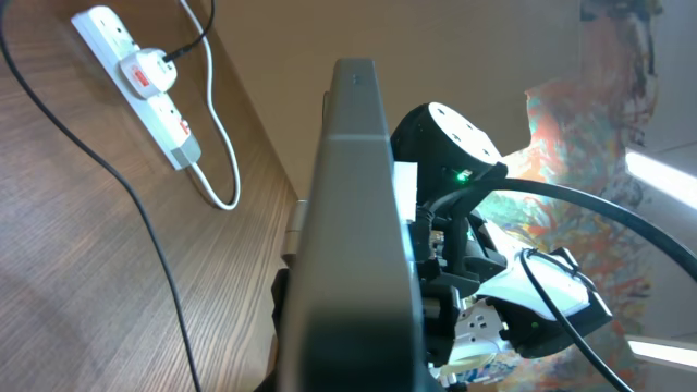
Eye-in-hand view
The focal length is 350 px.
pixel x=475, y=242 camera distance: 29.4cm
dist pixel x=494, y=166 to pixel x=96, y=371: 34.5cm
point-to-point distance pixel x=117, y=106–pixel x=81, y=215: 15.2cm
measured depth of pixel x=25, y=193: 27.7cm
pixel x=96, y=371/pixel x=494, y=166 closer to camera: Pixel x=494, y=166
